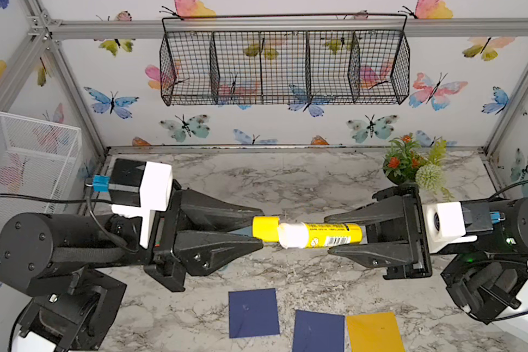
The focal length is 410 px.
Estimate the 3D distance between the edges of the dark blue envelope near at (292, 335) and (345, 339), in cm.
11.4
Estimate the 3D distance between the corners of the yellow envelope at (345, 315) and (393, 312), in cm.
10.7
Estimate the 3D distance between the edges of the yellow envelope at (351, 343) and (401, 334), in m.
0.113
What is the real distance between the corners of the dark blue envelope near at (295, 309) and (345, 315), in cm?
11.2
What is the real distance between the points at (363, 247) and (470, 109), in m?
0.932
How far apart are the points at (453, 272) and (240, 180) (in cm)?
76.0
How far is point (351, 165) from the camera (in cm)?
122.0
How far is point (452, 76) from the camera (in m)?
1.086
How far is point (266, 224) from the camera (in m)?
0.390
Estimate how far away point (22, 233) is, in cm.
35.1
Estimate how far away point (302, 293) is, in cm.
95.0
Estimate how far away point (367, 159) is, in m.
1.221
